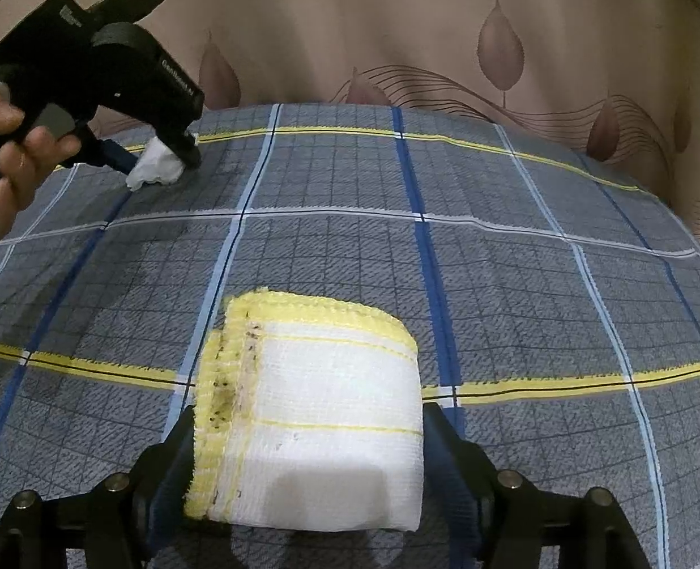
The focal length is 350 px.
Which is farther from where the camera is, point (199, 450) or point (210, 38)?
point (210, 38)

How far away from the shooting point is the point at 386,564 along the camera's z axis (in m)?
0.082

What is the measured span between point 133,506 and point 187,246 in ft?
0.493

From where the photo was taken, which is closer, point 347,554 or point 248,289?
point 347,554

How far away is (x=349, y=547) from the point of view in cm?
8.5

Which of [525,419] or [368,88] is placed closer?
[525,419]

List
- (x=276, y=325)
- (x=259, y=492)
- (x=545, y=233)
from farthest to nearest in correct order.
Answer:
(x=545, y=233) → (x=276, y=325) → (x=259, y=492)

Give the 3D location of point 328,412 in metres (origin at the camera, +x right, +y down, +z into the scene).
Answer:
(-0.006, 0.035, 0.091)

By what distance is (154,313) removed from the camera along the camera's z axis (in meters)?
0.147

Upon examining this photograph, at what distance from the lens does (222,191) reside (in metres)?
0.216

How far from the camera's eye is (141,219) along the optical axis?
198 mm

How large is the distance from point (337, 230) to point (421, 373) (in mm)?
92

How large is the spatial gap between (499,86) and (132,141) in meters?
0.359

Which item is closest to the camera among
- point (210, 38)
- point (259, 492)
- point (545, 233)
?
point (259, 492)

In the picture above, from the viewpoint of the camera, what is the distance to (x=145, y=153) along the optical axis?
22.7cm

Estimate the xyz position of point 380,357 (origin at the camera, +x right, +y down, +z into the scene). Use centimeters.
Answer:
(0.9, 2.2, 10.5)

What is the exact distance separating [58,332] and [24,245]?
0.131 metres

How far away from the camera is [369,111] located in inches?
11.26

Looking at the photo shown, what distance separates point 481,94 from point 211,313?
317 millimetres

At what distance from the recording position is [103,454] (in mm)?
97

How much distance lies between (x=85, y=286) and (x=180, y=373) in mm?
95

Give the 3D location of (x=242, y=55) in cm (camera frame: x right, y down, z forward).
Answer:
(-8.8, -20.9, 25.4)

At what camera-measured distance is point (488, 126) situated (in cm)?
30.0
